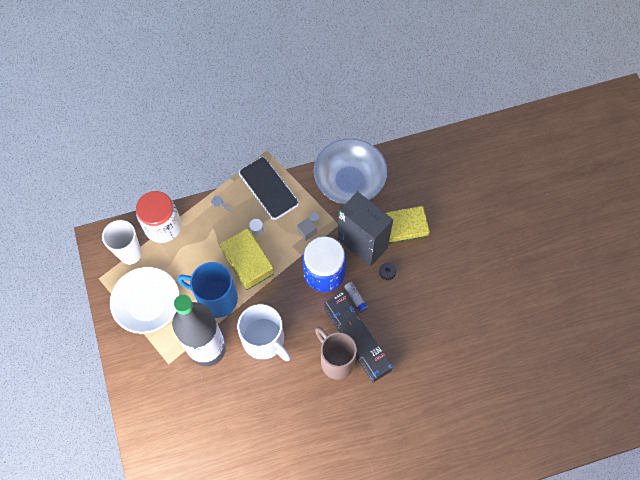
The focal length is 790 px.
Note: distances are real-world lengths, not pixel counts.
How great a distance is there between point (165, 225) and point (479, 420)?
73.7 cm

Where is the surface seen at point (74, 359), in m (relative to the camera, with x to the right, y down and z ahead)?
(-0.760, 0.370, 2.458)

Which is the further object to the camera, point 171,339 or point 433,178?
point 433,178

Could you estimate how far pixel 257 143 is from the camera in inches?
107.91

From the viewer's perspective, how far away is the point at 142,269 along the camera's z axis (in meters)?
1.65

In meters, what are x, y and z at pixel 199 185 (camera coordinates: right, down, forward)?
(-0.407, -0.184, 2.682)

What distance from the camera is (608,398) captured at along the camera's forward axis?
156.3 centimetres

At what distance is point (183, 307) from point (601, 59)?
6.952 ft

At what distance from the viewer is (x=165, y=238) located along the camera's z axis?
1.67 meters

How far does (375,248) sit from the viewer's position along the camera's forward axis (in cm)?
158.9

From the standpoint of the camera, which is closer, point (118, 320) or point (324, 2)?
point (118, 320)

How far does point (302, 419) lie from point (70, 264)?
1.31 m

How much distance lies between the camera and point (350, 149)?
68.98 inches

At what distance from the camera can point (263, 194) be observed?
1.73 meters

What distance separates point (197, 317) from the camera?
4.545ft

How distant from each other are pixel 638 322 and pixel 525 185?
14.57 inches
